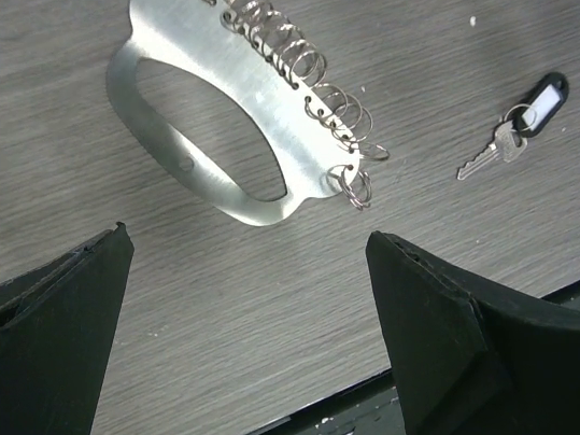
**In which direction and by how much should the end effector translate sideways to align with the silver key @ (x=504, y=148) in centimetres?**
15.7 centimetres to the right

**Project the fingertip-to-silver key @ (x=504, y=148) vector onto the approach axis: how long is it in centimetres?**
10.6 centimetres

